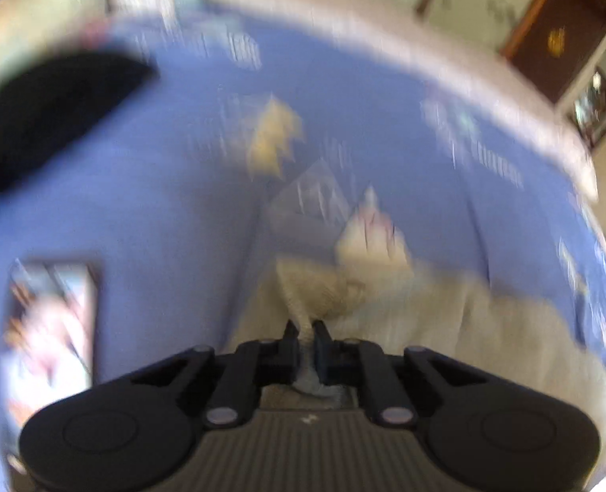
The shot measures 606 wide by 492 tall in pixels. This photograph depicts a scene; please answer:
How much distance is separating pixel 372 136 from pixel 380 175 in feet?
0.279

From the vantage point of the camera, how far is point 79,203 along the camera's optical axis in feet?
0.634

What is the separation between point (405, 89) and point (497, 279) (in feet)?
1.548

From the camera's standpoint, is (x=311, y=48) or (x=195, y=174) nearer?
(x=195, y=174)

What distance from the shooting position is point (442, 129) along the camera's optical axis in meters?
0.492

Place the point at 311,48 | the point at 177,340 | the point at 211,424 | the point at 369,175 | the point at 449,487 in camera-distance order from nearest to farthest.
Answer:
the point at 449,487
the point at 211,424
the point at 177,340
the point at 369,175
the point at 311,48

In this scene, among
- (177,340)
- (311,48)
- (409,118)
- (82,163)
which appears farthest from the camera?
(311,48)

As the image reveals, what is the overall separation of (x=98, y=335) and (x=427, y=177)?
1.294ft

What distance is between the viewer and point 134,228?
19.9 cm

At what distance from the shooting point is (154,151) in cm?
24.9

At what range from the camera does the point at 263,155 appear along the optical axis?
28.6cm

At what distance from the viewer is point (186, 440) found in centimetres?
4.7

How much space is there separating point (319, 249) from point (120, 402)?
198mm

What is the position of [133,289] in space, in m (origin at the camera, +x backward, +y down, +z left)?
(-0.173, 0.028, 0.113)

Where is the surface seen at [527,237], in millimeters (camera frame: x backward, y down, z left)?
(-383, -18, -369)

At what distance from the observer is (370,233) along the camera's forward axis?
26.9 cm

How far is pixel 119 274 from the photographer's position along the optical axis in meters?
0.175

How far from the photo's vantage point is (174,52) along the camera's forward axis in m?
0.379

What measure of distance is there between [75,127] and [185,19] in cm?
51.5

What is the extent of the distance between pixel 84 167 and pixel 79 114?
0.210 feet

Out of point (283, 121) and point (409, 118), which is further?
point (409, 118)

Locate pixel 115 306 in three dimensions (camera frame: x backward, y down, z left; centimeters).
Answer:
(-16.1, 3.8, 12.3)
